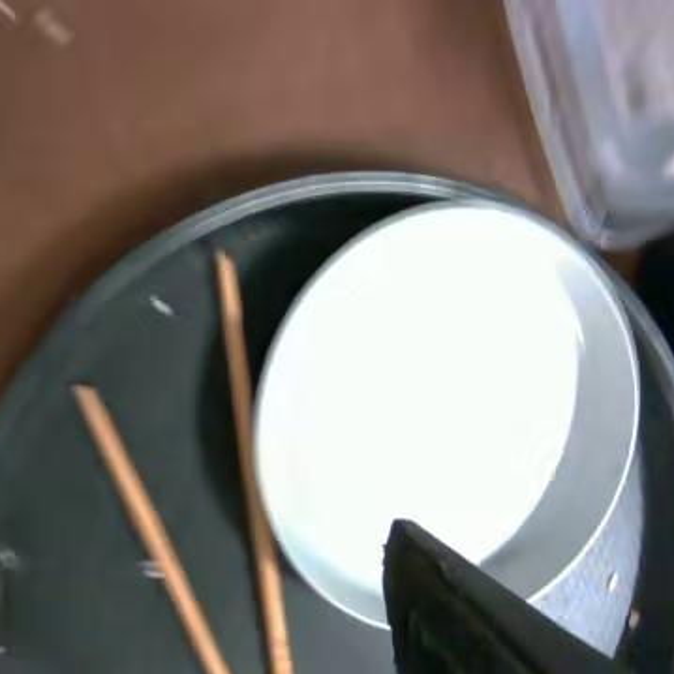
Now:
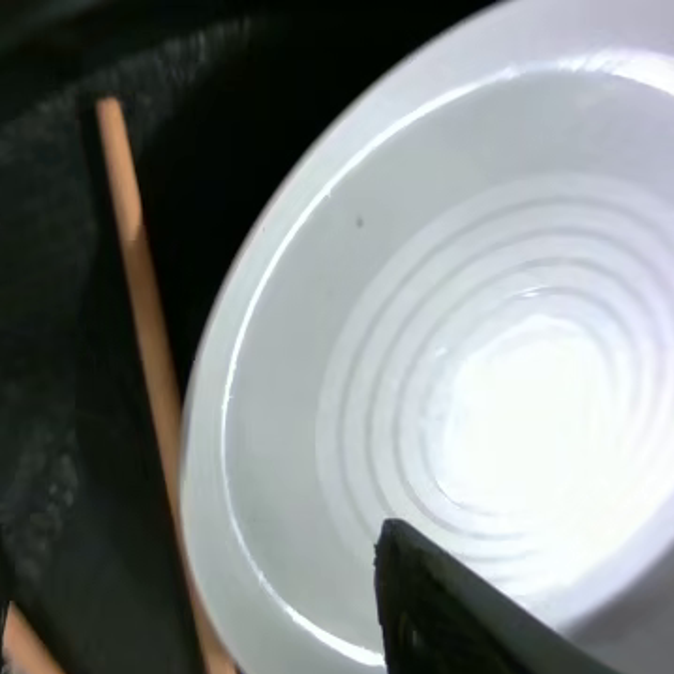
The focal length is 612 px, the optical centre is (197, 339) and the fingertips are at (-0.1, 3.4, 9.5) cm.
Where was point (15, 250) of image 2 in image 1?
[178, 325]
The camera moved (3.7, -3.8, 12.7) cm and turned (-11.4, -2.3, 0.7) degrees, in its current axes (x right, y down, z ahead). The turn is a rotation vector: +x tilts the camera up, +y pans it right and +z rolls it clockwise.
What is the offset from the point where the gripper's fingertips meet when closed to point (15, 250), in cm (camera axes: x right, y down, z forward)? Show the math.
Match in image 1: (178, 325)
Lens distortion: small
With the camera's turn undone = (178, 325) rotated by (11.4, 2.3, -0.7) degrees = (202, 201)
Parallax in x = 202 - 15 = 187 px
Pixels from centre = 202 - 197 = 5 px
Depth = (focal length · move right - pixels from centre · move ahead) / parallax = (612 · 3.7 - 5 · 12.7) / 187 = (2264.4 - 63.5) / 187 = 2200.9 / 187 = 11.8 cm
Right of the camera = (x - centre x) · depth / focal length = (15 - 197) · 11.8 / 612 = -3.5 cm
Down from the camera = (y - centre y) · depth / focal length = (250 - 339) · 11.8 / 612 = -1.7 cm
From the fingertips = (right, down, depth) - fingertips = (-3.5, -1.7, 11.8) - (-0.1, 3.4, 9.5) = (-3.4, -5.1, 2.3) cm
Between the fingers? no
